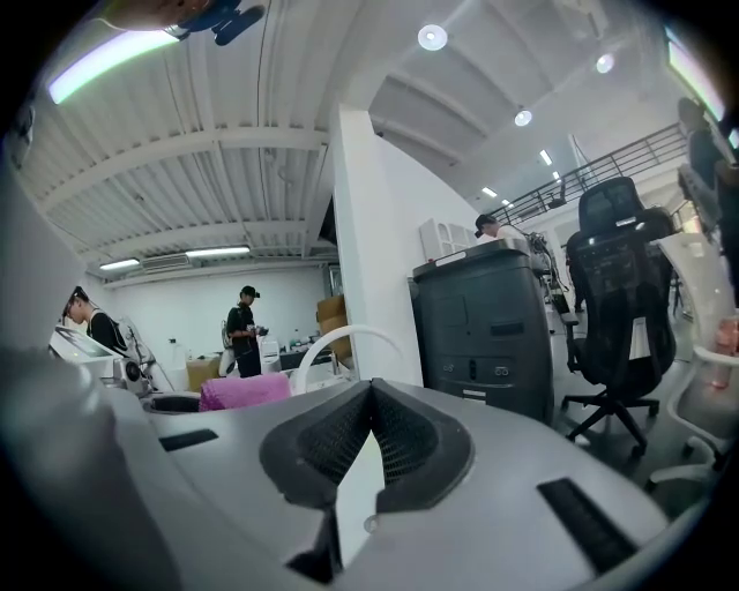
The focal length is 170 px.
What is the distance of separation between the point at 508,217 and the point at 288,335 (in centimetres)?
687.2

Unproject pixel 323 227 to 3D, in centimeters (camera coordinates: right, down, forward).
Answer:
(-81.6, -116.5, 290.0)

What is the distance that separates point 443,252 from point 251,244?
3.222 metres

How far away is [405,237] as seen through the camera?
79.72 inches

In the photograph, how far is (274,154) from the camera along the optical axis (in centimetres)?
143.3

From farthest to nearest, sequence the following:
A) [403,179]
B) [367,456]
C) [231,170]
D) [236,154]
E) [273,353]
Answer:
[273,353] → [403,179] → [231,170] → [236,154] → [367,456]

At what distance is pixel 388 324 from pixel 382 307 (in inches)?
3.21

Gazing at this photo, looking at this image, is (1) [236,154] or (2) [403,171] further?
(2) [403,171]

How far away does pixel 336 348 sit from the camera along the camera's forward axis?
5.932 ft

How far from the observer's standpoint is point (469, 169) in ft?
15.092

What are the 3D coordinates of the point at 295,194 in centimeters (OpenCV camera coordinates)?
(-105.7, -140.1, 214.5)

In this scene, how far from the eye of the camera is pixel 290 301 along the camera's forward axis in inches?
146.40

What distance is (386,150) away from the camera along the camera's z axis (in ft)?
7.281

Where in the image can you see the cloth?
(244,391)

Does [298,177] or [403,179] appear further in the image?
[403,179]

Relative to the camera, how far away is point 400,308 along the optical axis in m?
0.802

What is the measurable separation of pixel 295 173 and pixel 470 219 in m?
2.887

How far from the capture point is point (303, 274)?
12.874 ft
